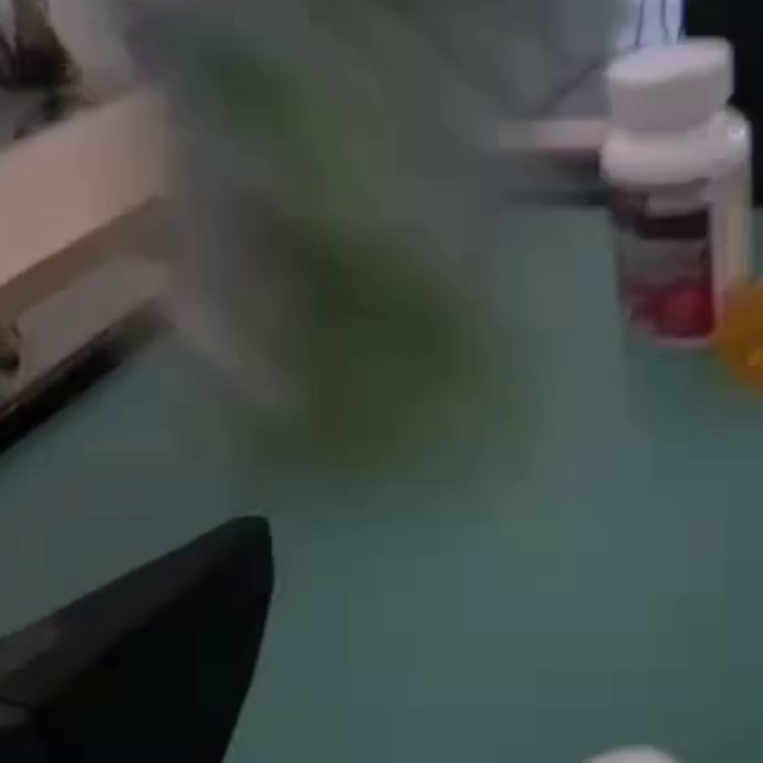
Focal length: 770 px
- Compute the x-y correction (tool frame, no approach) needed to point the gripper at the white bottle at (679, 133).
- Shift it 7.8 cm to the right and 5.9 cm up.
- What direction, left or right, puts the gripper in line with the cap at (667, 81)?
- Right, as far as I can tell.
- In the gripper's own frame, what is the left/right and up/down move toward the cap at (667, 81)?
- To center the cap at (667, 81) on the tool axis, the gripper moves 7.0 cm to the right and 7.9 cm up.
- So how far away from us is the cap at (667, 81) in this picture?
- Looks like 30.7 cm.
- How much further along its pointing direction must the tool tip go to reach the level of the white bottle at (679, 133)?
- Looks like 24.6 cm.
